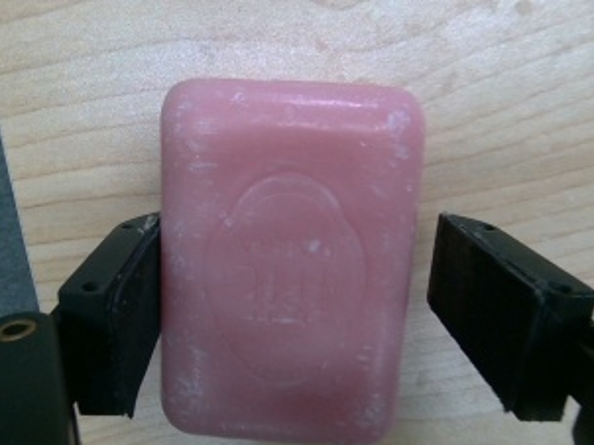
Please report the distance between the lens and the pink soap bar at (294, 154).
Answer:
7.4 cm
Grasp planning: width of the pink soap bar at (294, 154)?
Answer:
4.6 cm
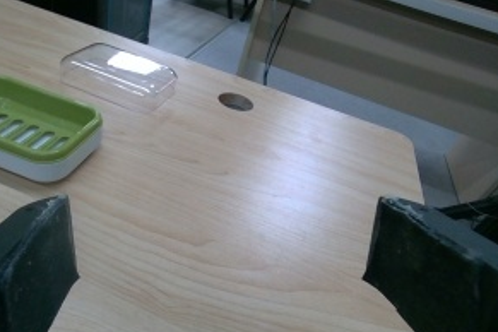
Please report the distance between the lens and the lid at (115, 74).
Answer:
43.9 cm
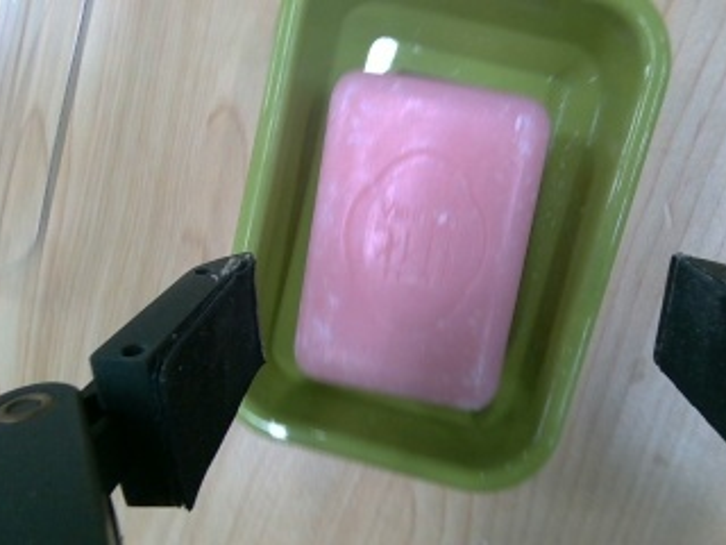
Please report the distance between the lens and the green dish at (572, 53).
Answer:
12.6 cm
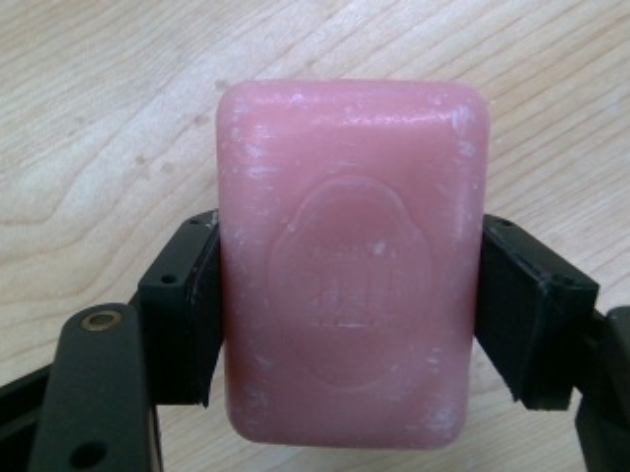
Please report the distance between the lens and the pink soap bar at (351, 156).
Answer:
7.1 cm
